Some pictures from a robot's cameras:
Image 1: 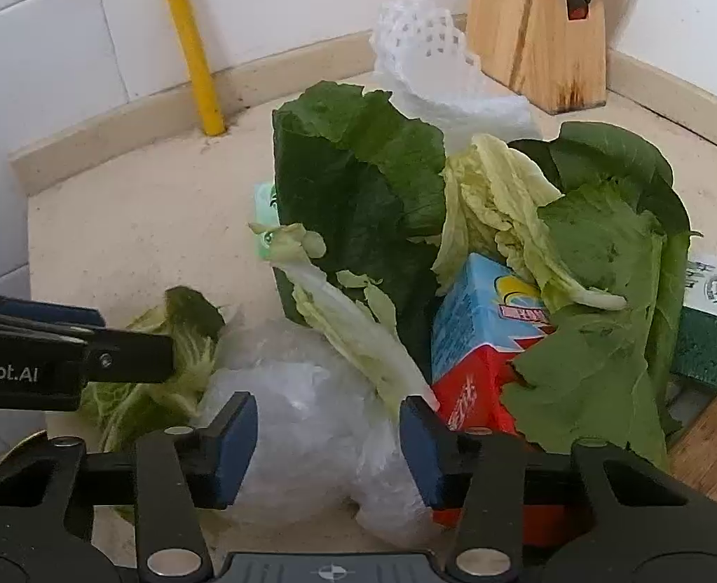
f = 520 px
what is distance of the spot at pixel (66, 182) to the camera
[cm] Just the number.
42
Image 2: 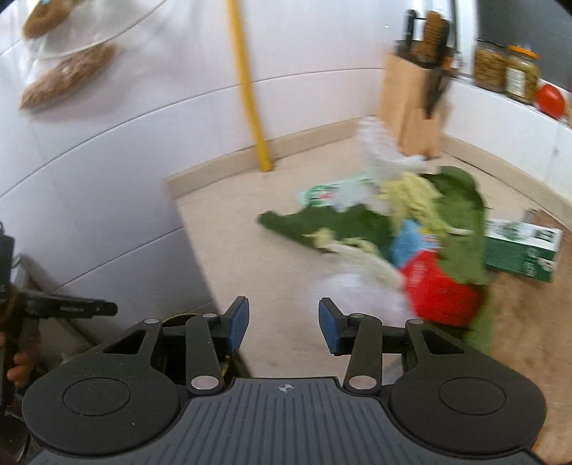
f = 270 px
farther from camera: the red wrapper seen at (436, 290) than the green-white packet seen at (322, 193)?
no
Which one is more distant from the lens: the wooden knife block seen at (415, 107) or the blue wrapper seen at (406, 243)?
wooden knife block
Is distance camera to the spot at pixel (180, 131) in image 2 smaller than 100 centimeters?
yes
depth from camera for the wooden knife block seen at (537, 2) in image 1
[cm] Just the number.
39
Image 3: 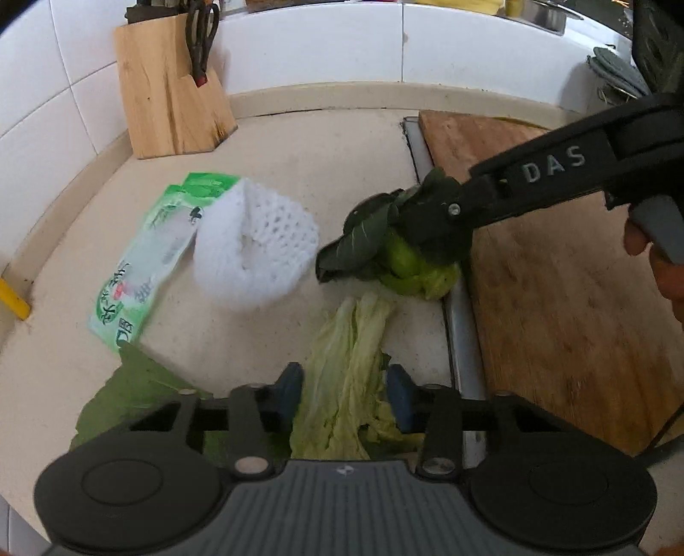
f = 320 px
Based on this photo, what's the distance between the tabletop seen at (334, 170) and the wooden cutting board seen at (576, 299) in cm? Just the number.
25
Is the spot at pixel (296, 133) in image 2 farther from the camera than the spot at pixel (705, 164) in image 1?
yes
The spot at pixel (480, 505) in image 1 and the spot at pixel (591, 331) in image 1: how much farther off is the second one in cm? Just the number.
8
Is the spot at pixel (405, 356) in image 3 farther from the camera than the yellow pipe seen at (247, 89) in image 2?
no
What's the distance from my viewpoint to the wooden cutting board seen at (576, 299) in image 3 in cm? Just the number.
16
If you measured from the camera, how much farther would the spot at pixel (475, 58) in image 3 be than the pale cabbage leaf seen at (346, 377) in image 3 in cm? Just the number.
19
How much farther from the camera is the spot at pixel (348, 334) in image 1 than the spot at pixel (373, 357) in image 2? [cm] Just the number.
15
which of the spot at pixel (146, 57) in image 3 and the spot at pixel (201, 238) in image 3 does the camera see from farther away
spot at pixel (146, 57) in image 3
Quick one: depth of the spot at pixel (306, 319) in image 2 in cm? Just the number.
26
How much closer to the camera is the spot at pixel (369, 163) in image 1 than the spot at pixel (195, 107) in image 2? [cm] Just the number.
19
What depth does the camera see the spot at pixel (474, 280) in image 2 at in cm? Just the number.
15
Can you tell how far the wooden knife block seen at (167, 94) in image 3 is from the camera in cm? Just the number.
29
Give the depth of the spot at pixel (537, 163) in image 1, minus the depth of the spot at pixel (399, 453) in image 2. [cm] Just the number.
19
